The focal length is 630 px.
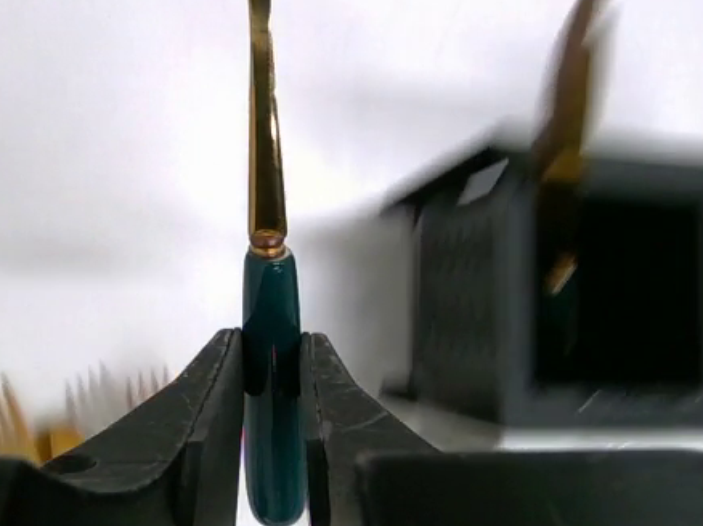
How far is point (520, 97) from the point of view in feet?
1.271

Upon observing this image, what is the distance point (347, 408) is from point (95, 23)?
0.302 metres

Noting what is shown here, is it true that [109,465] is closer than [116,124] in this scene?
Yes

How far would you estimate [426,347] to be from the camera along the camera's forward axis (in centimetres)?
30.7

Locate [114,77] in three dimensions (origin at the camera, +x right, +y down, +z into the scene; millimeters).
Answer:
(-124, -97, 321)

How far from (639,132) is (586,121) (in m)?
0.238

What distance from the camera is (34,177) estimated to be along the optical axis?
0.303m

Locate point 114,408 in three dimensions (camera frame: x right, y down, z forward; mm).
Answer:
(-118, 72, 301)

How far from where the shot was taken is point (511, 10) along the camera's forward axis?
0.393 metres

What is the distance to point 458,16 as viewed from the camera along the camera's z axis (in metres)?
0.382

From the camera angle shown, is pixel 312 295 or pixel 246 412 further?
pixel 312 295

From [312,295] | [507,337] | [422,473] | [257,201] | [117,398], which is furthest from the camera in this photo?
[312,295]

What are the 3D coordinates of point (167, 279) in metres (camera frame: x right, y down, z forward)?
(-0.095, 0.009, 0.316)

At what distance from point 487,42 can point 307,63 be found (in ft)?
0.369

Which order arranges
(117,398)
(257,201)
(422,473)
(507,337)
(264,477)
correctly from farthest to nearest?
(117,398), (507,337), (264,477), (257,201), (422,473)

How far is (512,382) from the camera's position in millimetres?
221

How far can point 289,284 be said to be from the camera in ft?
0.424

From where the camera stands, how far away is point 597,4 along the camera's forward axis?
174 mm

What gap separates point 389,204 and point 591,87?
159mm

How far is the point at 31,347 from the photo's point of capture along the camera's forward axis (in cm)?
29.4

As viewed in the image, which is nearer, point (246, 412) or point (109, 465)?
point (109, 465)

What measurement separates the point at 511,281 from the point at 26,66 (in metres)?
0.260
